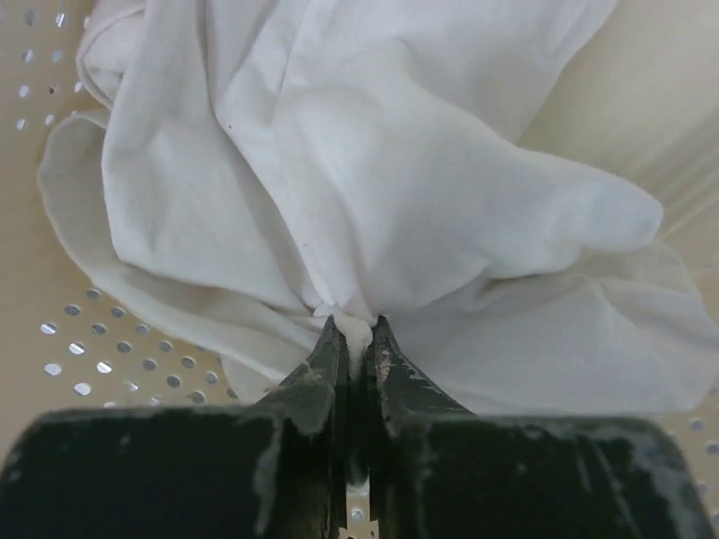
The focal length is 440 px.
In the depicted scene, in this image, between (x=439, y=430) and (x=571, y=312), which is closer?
(x=439, y=430)

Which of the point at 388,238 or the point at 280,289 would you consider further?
the point at 280,289

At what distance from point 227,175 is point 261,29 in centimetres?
4.8

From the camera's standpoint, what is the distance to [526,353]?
0.473ft

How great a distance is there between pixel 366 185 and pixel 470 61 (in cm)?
5.8

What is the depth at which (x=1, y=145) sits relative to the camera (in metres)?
0.12

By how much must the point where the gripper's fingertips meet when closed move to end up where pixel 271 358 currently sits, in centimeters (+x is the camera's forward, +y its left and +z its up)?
(0.2, 3.1, -1.2)

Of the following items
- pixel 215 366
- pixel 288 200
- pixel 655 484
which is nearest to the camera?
pixel 655 484

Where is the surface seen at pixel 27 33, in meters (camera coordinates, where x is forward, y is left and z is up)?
(0.116, 0.090, 0.063)

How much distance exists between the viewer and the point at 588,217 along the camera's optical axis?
0.12 metres

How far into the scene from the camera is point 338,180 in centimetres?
13.1

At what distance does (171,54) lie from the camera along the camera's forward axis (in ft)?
0.42

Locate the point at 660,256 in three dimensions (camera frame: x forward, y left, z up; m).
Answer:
(0.161, -0.109, 0.005)

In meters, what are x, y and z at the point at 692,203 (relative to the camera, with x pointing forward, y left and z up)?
(0.179, -0.135, 0.027)

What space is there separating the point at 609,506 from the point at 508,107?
0.15 m

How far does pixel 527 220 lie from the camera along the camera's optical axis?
0.12 meters

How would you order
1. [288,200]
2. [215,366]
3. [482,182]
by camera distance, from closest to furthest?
1. [482,182]
2. [288,200]
3. [215,366]

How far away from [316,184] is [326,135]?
15 millimetres

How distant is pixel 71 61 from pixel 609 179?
0.517ft

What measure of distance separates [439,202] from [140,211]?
3.67 inches

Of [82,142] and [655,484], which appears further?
[82,142]

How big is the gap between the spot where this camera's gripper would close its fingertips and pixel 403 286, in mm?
25

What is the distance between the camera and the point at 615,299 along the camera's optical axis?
15.1 centimetres

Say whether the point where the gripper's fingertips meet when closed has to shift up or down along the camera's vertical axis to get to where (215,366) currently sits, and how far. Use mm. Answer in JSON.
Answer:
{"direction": "down", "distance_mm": 19}

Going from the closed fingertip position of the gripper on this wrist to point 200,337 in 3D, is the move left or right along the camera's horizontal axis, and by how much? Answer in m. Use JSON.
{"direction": "left", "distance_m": 0.055}

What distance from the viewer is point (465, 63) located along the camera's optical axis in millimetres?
144

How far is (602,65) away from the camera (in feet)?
0.52
